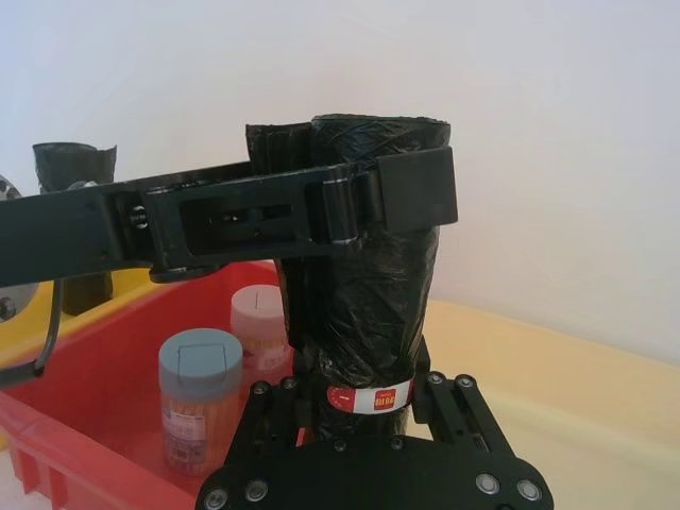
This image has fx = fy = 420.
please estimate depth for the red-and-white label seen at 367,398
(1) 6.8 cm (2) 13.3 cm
(2)
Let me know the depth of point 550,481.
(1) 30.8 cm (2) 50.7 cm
(1)
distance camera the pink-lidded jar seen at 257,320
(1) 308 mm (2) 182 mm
(1)
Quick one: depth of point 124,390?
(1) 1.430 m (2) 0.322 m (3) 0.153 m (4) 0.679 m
(2)
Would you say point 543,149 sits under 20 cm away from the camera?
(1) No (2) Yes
(1)
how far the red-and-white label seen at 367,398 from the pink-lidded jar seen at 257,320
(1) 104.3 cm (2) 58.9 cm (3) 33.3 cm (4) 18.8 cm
(4)
